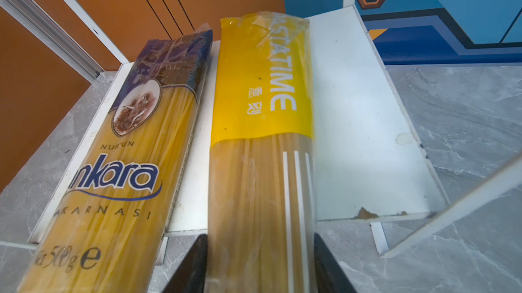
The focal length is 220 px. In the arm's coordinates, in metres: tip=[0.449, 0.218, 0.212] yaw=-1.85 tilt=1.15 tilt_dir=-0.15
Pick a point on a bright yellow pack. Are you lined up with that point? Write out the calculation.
Bright yellow pack: at (258, 120)
Where the gripper would land, going straight down: (260, 244)
Gap right in the image ≈ 0.000 m
Gap up in the image ≈ 0.061 m
Image right, in the arm's axes = (cos(yaw), sin(yaw)) = (cos(-1.85), sin(-1.85)) = (-0.276, -0.961)
Image up, in the arm's axes = (-sin(yaw), cos(yaw)) = (0.961, -0.276)
Move = gap right × image right + gap up × image up = 0.000 × (-0.276, -0.961) + 0.061 × (0.961, -0.276) = (0.059, -0.017) m
New position = tip + move = (0.449, 0.218) + (0.059, -0.017) = (0.508, 0.201) m
Length of the move = √(0.059² + (-0.017)²) = 0.061 m
Lined up (within 0.02 m)? 0.061 ≥ 0.02, so no
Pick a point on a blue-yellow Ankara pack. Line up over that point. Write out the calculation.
Blue-yellow Ankara pack: at (118, 174)
Where the gripper would land, going straight down: (260, 244)
Gap right in the image ≈ -0.094 m
Gap up in the image ≈ 0.043 m
Image right, in the arm's axes = (cos(yaw), sin(yaw)) = (cos(-1.85), sin(-1.85)) = (-0.276, -0.961)
Image up, in the arm's axes = (-sin(yaw), cos(yaw)) = (0.961, -0.276)
Move = gap right × image right + gap up × image up = -0.094 × (-0.276, -0.961) + 0.043 × (0.961, -0.276) = (0.067, 0.078) m
New position = tip + move = (0.449, 0.218) + (0.067, 0.078) = (0.516, 0.296) m
Length of the move = √(0.067² + 0.078²) = 0.103 m
Already lined up (within 0.02 m)? 0.103 ≥ 0.02, so no
